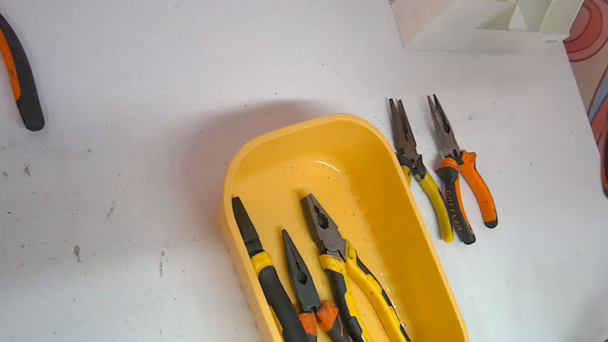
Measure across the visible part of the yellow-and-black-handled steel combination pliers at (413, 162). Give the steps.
Actual span: about 15.4 cm
Endpoints: (390, 108), (447, 241)
Span in the image = sqrt((447 - 390)^2 + (241 - 108)^2) = 145 px
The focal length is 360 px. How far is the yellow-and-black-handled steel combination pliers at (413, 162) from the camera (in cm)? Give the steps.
Depth = focal length * actual span / span in the image = 360 * 15.4 / 145 = 38.2 cm
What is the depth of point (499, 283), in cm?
43.5
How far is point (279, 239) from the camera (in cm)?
31.9
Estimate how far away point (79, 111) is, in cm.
27.2
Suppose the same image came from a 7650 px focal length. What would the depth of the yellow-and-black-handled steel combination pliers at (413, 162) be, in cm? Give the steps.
Depth = focal length * actual span / span in the image = 7650 * 15.4 / 145 = 812.5 cm
